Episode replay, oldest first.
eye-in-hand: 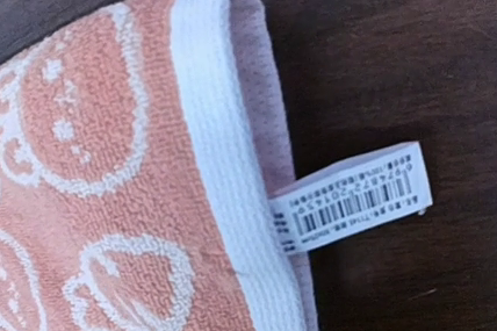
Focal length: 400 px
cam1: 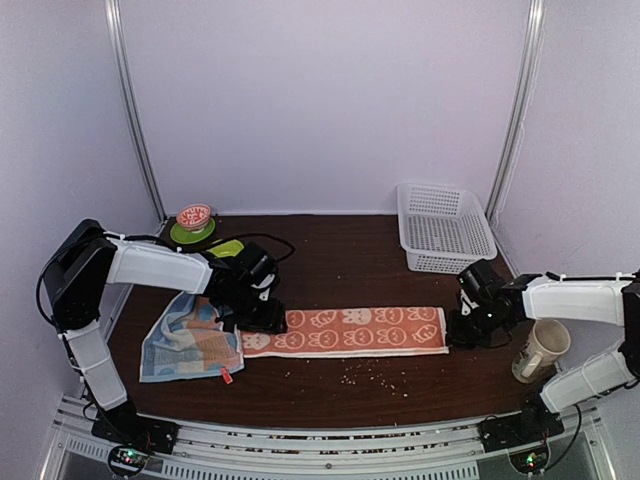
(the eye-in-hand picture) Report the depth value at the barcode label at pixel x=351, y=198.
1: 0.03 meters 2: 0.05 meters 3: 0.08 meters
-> 3
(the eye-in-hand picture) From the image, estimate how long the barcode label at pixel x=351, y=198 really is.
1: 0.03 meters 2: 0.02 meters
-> 1
